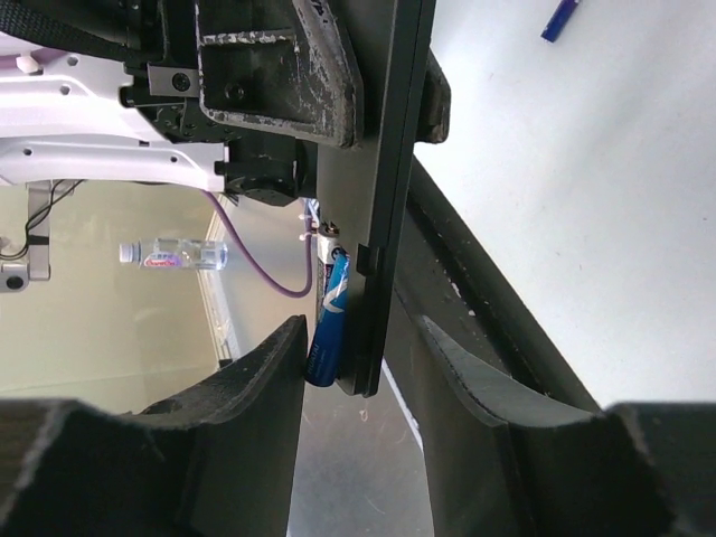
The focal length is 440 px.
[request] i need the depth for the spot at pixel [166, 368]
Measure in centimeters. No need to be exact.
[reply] 115
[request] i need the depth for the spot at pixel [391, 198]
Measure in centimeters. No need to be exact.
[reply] 10
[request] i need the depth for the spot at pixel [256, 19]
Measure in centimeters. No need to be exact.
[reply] 13
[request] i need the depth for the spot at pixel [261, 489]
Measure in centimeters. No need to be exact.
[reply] 8
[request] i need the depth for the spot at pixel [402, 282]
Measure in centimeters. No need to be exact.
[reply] 42
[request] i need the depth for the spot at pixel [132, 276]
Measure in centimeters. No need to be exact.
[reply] 109
